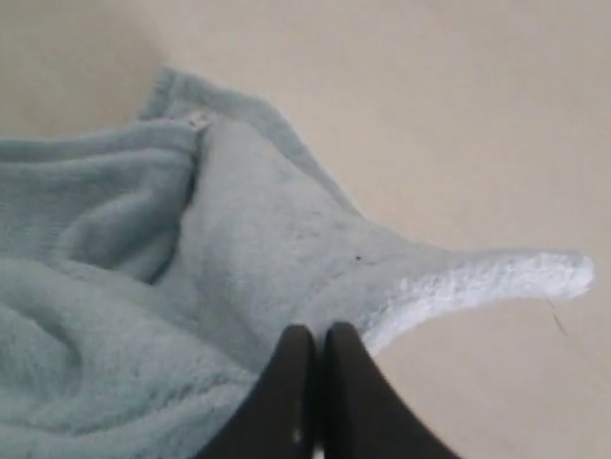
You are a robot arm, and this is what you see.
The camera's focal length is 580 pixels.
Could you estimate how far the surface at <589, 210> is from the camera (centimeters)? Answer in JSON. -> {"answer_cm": 42.0}
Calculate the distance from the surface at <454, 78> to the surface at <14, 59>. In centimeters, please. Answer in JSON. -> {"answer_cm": 31.5}
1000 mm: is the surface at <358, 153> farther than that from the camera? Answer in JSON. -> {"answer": false}
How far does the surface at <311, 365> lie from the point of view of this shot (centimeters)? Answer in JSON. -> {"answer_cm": 9.9}
